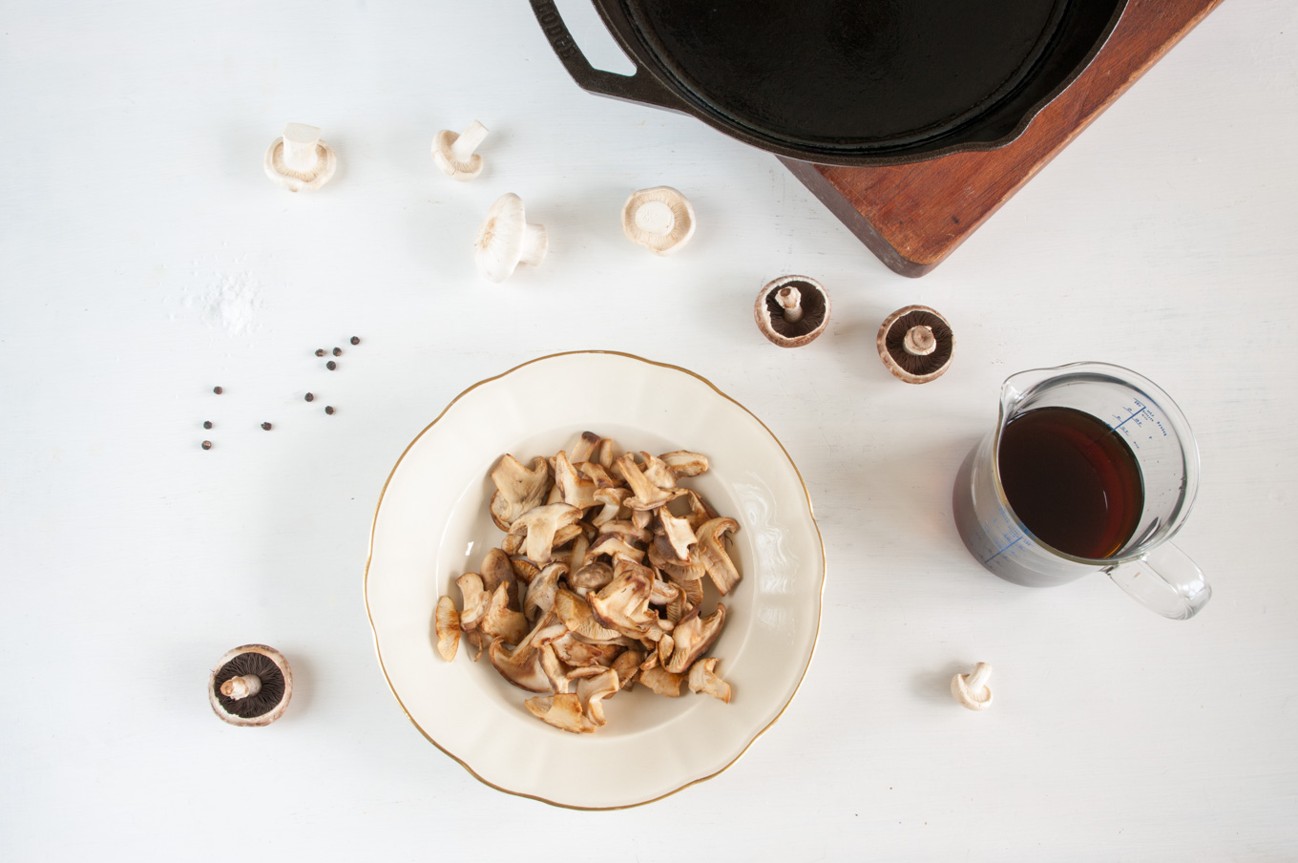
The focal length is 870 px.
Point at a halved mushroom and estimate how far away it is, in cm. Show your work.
Position in the image: (539, 531)
Edge pixels: (509, 553), (574, 506)
Span in the image = sqrt((574 - 509)^2 + (553 - 506)^2) = 80 px
True span: about 4.0 cm
Distance = focal length * true span / span in the image = 870 * 4.0 / 80 = 43.5 cm
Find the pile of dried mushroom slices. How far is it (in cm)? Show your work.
Position in the image: (596, 580)
Edge pixels: (508, 679), (705, 455)
Span in the image = sqrt((705 - 508)^2 + (679 - 455)^2) = 298 px
True span: about 14.8 cm
Distance = focal length * true span / span in the image = 870 * 14.8 / 298 = 43.2 cm
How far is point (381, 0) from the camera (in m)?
0.510
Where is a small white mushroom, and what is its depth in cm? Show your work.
Position in the image: (508, 239)
Edge pixels: (497, 281), (519, 198)
Span in the image = sqrt((519 - 497)^2 + (281 - 198)^2) = 86 px
True span: about 4.6 cm
Distance = focal length * true span / span in the image = 870 * 4.6 / 86 = 46.5 cm
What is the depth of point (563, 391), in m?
0.444
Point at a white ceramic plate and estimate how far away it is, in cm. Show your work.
Position in the image: (462, 531)
Edge pixels: (385, 488), (805, 671)
Span in the image = sqrt((805 - 385)^2 + (671 - 488)^2) = 458 px
True span: about 22.9 cm
Distance = focal length * true span / span in the image = 870 * 22.9 / 458 = 43.5 cm
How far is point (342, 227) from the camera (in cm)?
50.1
